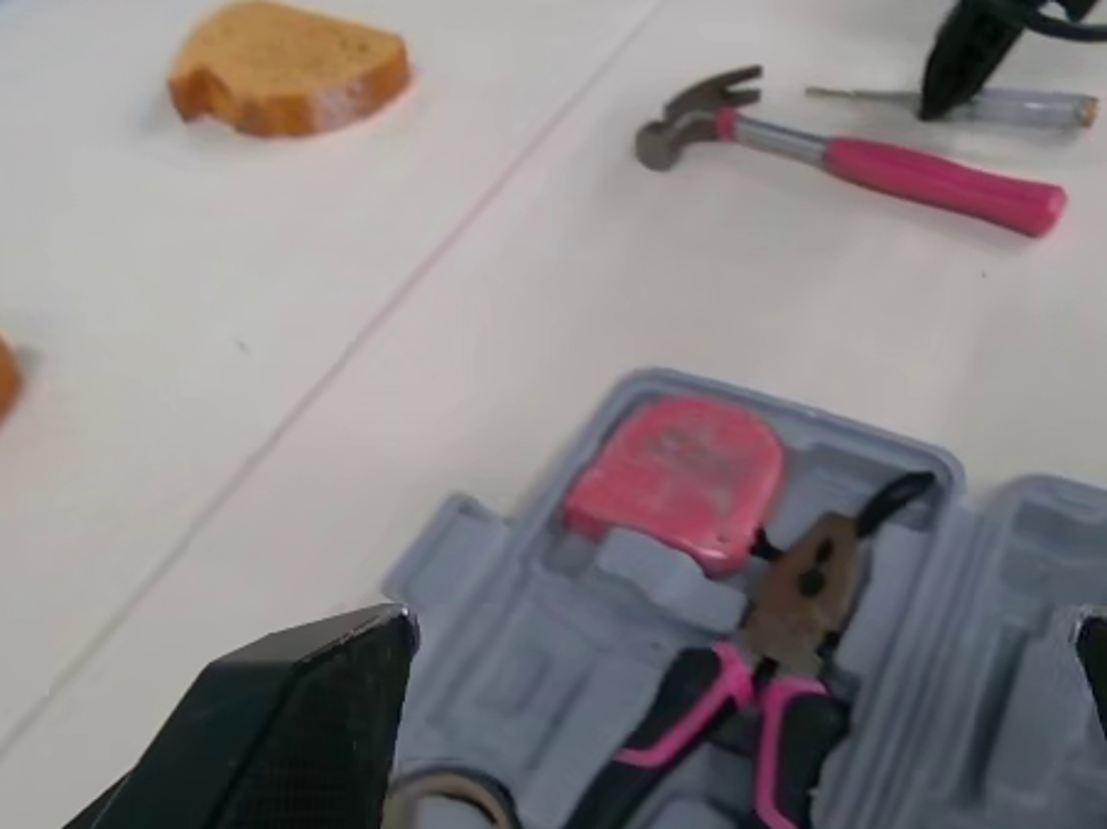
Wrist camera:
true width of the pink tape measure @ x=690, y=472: 5.8 centimetres
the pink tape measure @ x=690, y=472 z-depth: 29.9 centimetres
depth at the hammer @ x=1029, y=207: 37.7 centimetres
